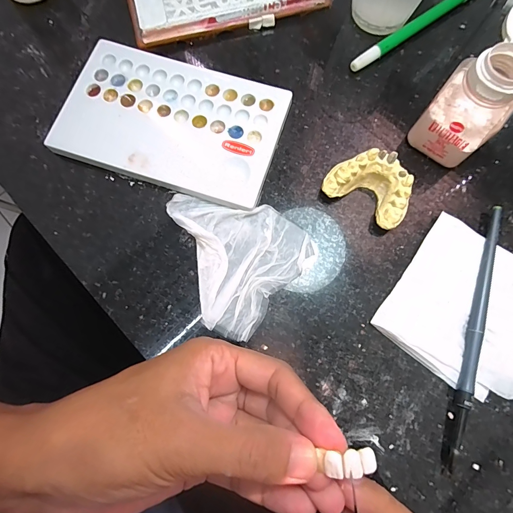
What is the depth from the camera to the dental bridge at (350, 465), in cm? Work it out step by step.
Edge pixels: (317, 464), (376, 463)
Real size across the view ≈ 2.4 cm
Size in the image = sqrt((376 - 317)^2 + (464 - 463)^2) = 59 px
Focal length ≈ 320 px
Depth = focal length * real size / size in the image = 320 * 2.4 / 59 = 13.0 cm
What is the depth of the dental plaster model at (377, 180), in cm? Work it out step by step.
Edge pixels: (330, 169), (406, 214)
Real size across the view ≈ 5.8 cm
Size in the image = sqrt((406 - 330)^2 + (214 - 169)^2) = 88 px
Depth = focal length * real size / size in the image = 320 * 5.8 / 88 = 21.1 cm
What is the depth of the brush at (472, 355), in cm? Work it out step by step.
Edge pixels: (501, 205), (443, 468)
Real size across the view ≈ 16.6 cm
Size in the image = sqrt((501 - 443)^2 + (468 - 205)^2) = 269 px
Depth = focal length * real size / size in the image = 320 * 16.6 / 269 = 19.7 cm
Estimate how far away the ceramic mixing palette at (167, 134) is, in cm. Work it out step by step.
Edge pixels: (70, 90), (274, 153)
Real size across the view ≈ 15.3 cm
Size in the image = sqrt((274 - 70)^2 + (153 - 90)^2) = 214 px
Depth = focal length * real size / size in the image = 320 * 15.3 / 214 = 22.9 cm
